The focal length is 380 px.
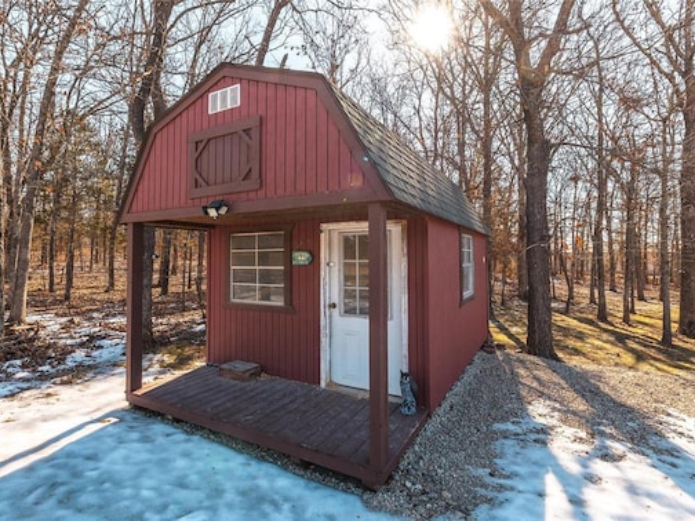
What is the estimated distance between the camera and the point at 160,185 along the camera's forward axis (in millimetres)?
4335

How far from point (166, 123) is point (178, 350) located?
416 centimetres

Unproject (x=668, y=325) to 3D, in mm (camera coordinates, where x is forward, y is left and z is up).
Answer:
(11231, -8816, -1811)

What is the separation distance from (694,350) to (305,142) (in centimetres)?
1249

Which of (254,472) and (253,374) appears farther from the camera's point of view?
(253,374)

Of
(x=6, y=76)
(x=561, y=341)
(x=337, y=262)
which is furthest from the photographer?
(x=561, y=341)

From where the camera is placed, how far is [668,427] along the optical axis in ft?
15.1

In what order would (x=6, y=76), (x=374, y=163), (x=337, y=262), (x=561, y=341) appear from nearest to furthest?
(x=374, y=163), (x=337, y=262), (x=6, y=76), (x=561, y=341)

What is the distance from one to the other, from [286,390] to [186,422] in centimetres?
116

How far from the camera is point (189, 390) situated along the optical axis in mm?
4517

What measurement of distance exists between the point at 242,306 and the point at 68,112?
6009mm

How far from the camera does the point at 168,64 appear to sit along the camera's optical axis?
905cm

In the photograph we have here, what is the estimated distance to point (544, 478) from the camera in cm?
336

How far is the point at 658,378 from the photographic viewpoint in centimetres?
682

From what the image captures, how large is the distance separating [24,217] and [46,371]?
529 centimetres

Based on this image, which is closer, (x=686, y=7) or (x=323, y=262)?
(x=323, y=262)

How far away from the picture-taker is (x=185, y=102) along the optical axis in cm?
421

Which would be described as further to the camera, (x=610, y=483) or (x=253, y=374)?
(x=253, y=374)

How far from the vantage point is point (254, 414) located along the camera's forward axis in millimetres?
3908

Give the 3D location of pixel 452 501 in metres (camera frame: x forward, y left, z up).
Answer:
(2.95, -0.78, -1.81)

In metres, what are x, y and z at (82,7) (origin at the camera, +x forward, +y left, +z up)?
(5.68, 4.12, 3.92)

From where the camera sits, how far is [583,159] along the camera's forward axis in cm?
1765

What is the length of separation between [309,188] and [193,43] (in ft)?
28.9
